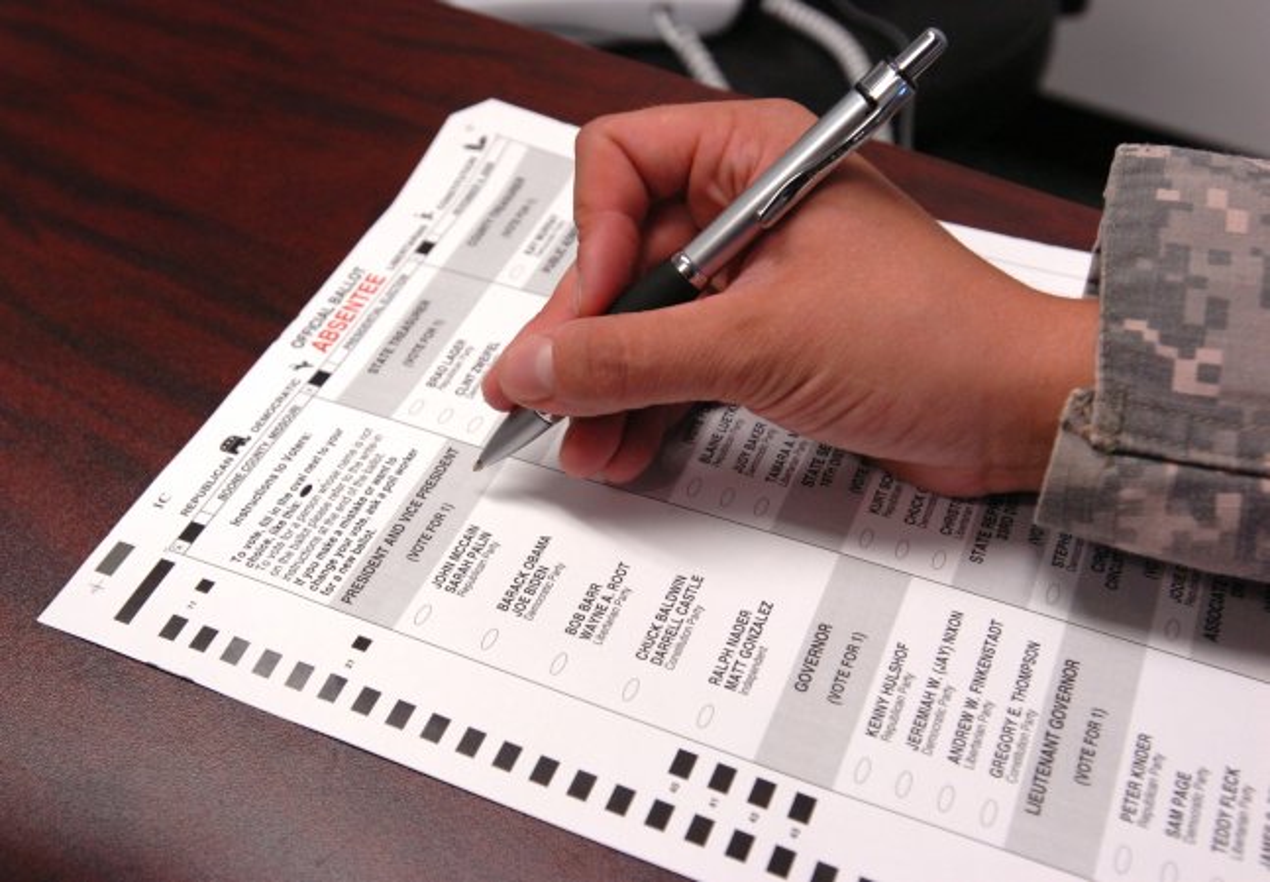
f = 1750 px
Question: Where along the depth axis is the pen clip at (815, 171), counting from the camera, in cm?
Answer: 35.8 cm

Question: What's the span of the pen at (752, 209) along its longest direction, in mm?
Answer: 130 mm

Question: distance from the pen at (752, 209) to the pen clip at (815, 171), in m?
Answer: 0.015 m

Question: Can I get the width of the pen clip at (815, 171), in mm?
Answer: 4 mm

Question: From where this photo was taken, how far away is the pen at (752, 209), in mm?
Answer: 359 mm

